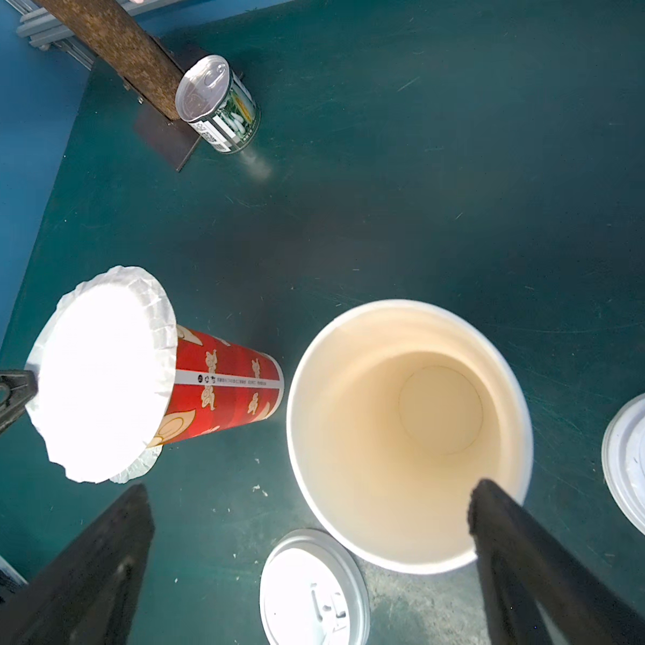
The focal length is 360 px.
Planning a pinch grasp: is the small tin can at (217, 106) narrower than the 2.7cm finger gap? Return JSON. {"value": false}
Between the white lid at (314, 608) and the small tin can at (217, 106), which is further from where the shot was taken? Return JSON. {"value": "small tin can"}
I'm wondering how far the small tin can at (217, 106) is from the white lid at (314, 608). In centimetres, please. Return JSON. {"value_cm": 43.7}
